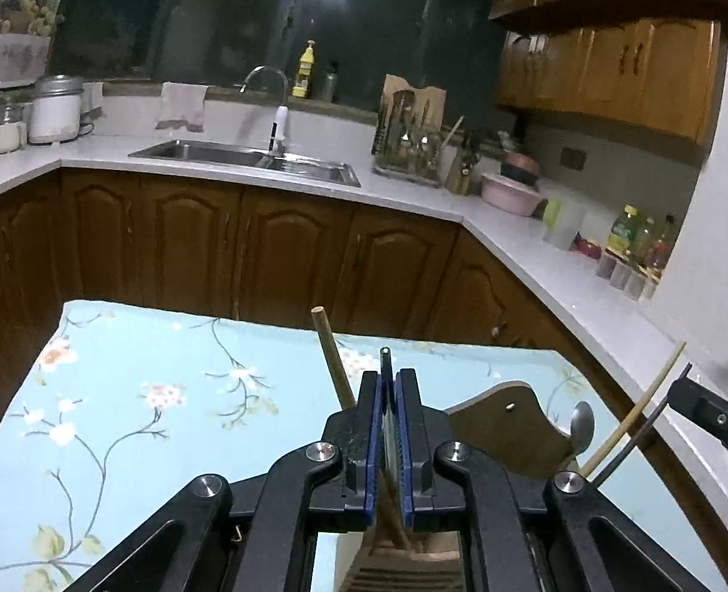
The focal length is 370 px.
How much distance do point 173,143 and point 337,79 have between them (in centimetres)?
78.7

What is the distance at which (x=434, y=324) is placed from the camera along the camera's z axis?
4.291 ft

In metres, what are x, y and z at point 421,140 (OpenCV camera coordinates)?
(0.226, -0.620, 1.372)

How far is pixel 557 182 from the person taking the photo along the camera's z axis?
1.44 m

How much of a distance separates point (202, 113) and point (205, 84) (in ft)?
0.70

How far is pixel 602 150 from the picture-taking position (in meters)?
1.17

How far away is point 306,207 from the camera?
43.45 inches

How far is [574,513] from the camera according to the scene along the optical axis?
2.15 inches

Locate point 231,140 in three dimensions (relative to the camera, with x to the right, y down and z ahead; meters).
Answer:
(-0.593, -0.676, 1.450)

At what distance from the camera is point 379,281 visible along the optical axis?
126.2cm

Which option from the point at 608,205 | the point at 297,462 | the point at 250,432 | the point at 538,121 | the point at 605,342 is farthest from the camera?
the point at 538,121

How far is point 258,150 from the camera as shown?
144.1 cm

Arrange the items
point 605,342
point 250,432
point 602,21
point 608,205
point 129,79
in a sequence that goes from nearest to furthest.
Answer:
point 250,432
point 605,342
point 602,21
point 608,205
point 129,79

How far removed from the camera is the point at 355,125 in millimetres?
1486

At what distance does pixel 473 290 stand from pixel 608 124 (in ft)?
2.36

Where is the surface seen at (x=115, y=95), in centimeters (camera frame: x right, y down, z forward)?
(-118.1, -91.8, 124.5)

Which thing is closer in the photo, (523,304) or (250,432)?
(250,432)

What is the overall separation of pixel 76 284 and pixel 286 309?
85.4 centimetres

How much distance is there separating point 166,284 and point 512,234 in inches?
46.56

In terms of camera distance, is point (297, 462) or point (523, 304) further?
point (523, 304)

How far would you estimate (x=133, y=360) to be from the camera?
1.176ft

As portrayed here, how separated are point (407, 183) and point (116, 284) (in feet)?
3.94

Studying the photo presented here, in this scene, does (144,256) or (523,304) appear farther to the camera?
(144,256)
